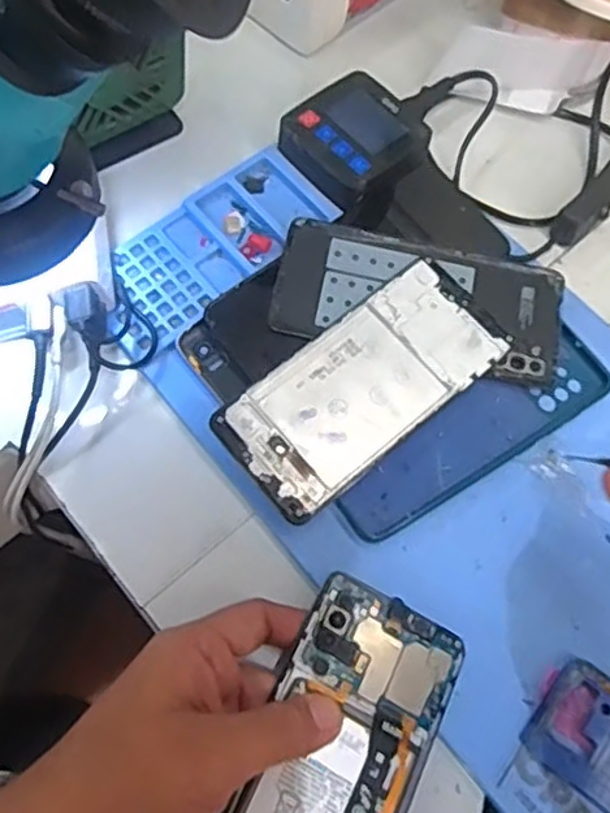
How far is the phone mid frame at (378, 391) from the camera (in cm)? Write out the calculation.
Endpoints: (250, 475), (462, 298)
Physical span ≈ 14.3 cm
Span in the image = sqrt((462 - 250)^2 + (475 - 298)^2) = 276 px
Focal length ≈ 780 px
Distance from the camera = focal length * physical span / span in the image = 780 * 14.3 / 276 = 40.4 cm
